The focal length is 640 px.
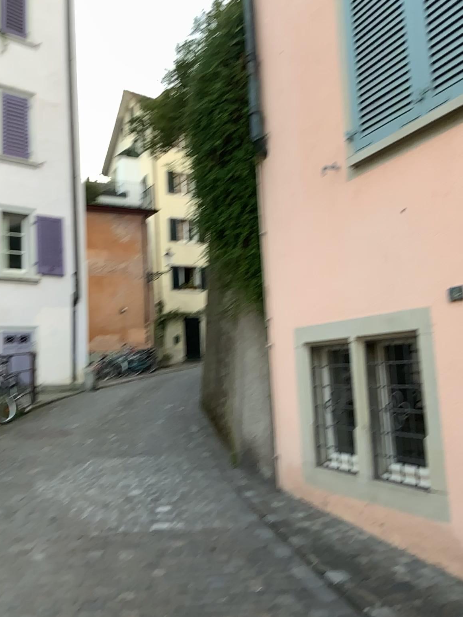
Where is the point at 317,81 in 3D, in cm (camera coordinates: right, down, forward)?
(65, -172, 476)

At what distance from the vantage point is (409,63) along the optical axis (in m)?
3.77

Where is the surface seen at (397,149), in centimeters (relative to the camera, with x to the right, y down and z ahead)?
(104, -100, 397)

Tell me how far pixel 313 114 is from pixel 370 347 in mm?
1848

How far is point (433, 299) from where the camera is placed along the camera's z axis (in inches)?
143

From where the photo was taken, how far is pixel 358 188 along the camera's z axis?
4.32 meters

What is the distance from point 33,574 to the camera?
12.3ft

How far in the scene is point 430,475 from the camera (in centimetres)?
370

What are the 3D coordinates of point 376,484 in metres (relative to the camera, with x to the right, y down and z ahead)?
(0.95, 1.15, 4.21)

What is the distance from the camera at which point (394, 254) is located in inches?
156

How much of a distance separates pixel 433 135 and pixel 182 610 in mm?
2927

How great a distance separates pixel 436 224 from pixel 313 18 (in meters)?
2.17

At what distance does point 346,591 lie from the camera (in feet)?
11.4

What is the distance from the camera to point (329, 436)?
16.2 ft

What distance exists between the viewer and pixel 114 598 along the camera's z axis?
3.45 metres

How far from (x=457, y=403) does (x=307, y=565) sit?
132cm
